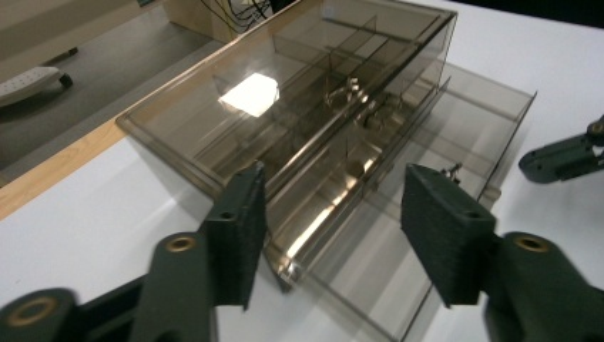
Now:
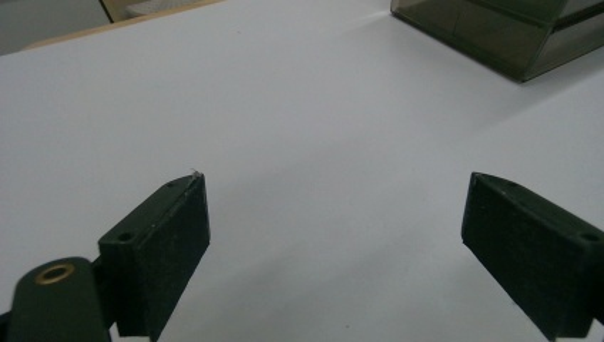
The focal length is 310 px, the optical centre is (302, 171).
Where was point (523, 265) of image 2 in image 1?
on the gripper
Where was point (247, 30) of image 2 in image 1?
[29, 272]
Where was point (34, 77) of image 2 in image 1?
out of view
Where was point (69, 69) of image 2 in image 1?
out of view
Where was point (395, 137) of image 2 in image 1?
out of view
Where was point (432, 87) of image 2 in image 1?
hidden
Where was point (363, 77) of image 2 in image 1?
hidden
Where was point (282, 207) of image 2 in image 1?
out of view
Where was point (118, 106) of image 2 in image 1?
out of view
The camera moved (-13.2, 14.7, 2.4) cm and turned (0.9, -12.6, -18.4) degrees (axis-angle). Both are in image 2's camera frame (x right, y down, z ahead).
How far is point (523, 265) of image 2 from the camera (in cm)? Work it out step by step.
Same point in image 1: it moves with the camera, so can't triangulate
Depth: about 7.4 cm
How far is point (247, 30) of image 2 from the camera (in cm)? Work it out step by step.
Same point in image 1: (29, 272)
Lens distortion: small
Corrected for the turn = (29, 272) rotated by (-0.9, 12.6, 18.4) degrees = (116, 193)
Shift in y = 193 - 30 = 163 px
Pixels from centre = 193 - 171 = 22 px
Depth = (focal length * move down - pixels from centre * move ahead) / shift = (310 * 14.7 - 22 * 2.4) / 163 = (4557 - 52.8) / 163 = 4504.2 / 163 = 27.6 cm
